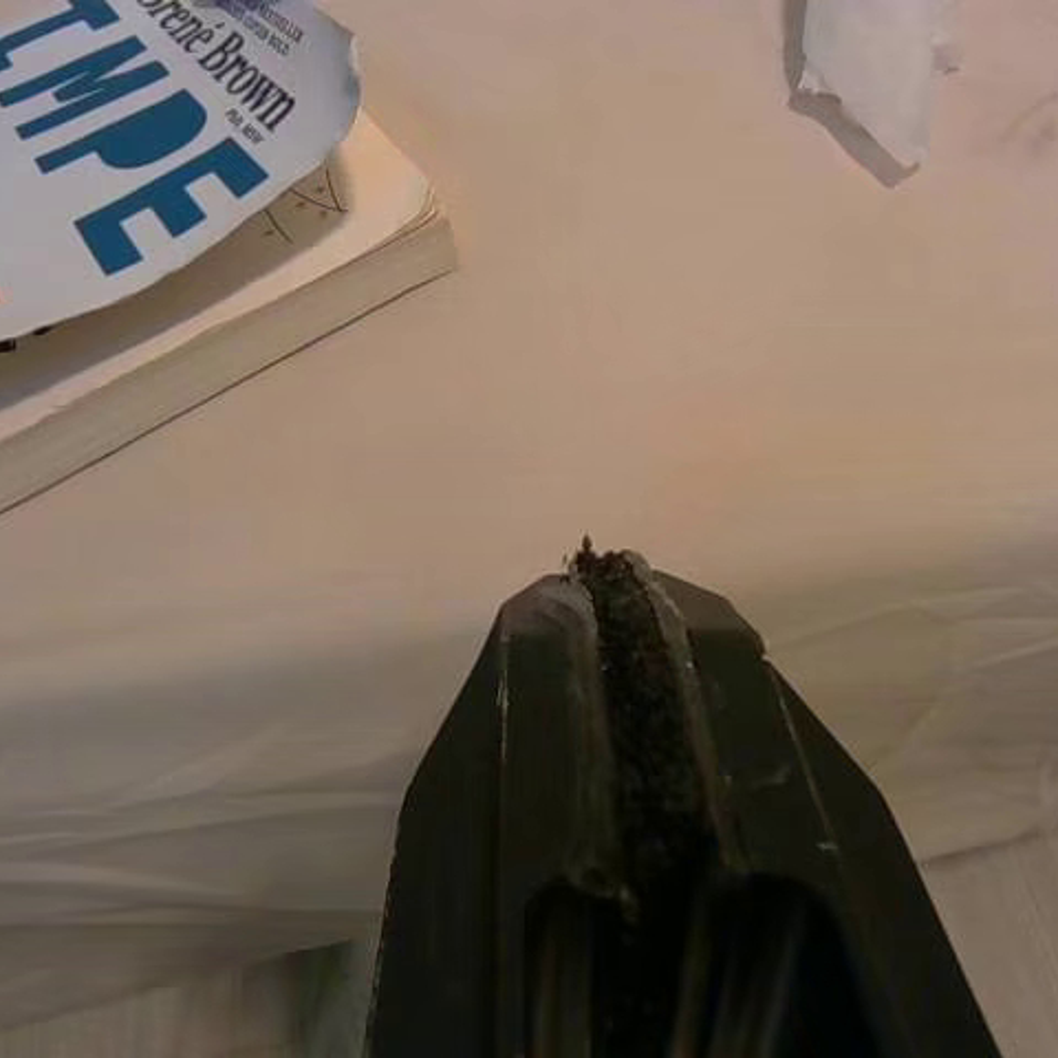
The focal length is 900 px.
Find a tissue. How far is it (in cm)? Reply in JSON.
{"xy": [876, 56], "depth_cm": 20.6}
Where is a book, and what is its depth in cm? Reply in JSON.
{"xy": [42, 133], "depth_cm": 18.7}
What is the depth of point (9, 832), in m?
0.189
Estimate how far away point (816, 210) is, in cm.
18.8
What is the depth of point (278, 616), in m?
0.162
